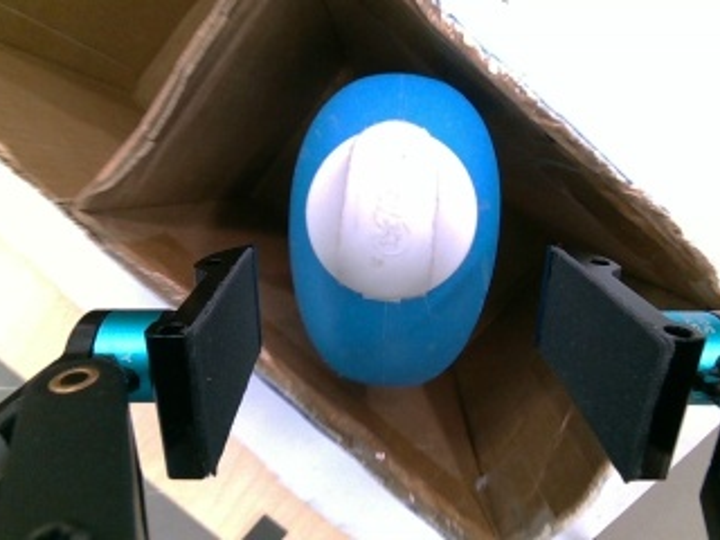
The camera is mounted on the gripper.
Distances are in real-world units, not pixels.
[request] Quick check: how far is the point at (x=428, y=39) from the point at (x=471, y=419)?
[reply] around 5.9 inches
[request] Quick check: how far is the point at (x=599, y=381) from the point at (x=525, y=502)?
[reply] around 2.8 inches
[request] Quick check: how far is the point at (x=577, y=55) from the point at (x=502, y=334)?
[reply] around 6.1 inches
